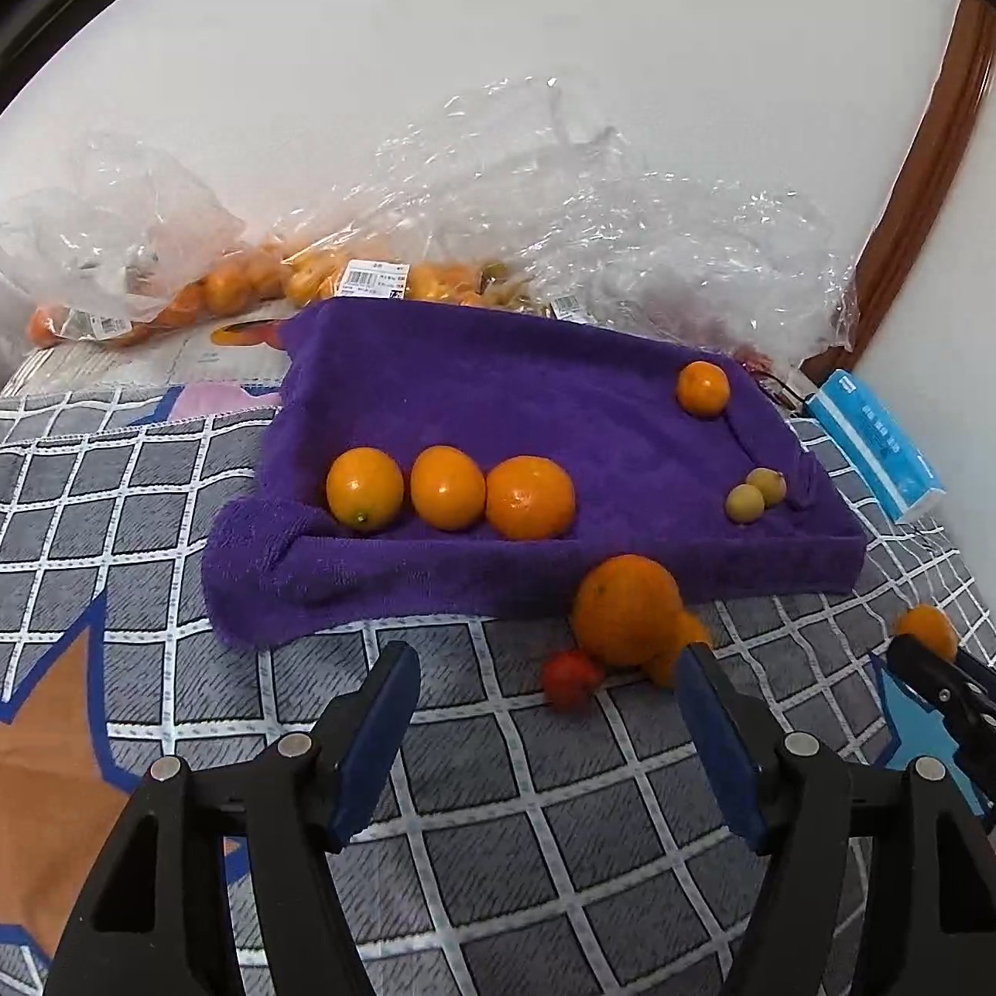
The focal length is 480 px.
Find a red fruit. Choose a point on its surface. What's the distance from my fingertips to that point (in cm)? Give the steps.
Where the fingertips would meet: pixel (547, 651), depth ≈ 13.1 cm
Red fruit: pixel (570, 675), depth ≈ 16.2 cm
Forward = object depth - fingertip depth = 16.2 - 13.1 = 3.1 cm
Right of the fingertips ≈ 0.8 cm
Down from the fingertips ≈ 1.8 cm
Total distance = sqrt(forward^2 + right^2 + down^2) = sqrt(3.1^2 + 0.8^2 + 1.8^2) = 3.7 cm
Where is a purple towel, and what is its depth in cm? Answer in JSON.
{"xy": [402, 379], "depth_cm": 26.4}
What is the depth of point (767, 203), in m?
0.242
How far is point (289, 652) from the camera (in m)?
0.150
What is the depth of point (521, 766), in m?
0.149
